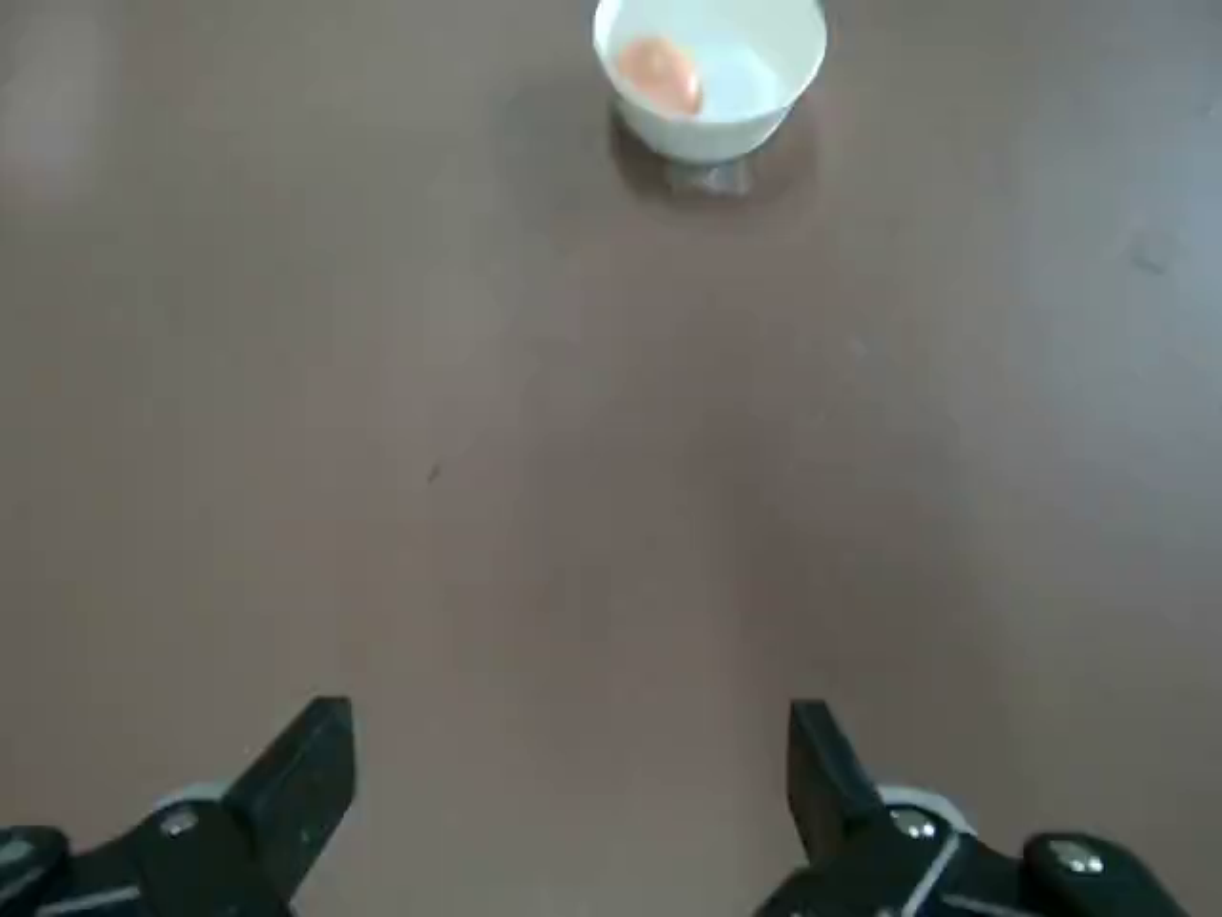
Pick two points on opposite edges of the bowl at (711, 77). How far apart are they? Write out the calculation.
Actual size ≈ 10.0 cm
Opposite edges: (613, 90), (804, 90)
Size in the image = 804 − 613 = 191 px
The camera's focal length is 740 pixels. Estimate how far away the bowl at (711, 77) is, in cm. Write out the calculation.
Distance = focal length × actual size / size in the image = 740 × 10.0 / 191 = 38.7 cm
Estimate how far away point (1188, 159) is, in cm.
41.3
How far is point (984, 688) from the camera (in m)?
0.34
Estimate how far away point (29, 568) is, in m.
0.34
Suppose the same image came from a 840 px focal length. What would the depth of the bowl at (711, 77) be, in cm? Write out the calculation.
Distance = focal length × actual size / size in the image = 840 × 10.0 / 191 = 44.0 cm
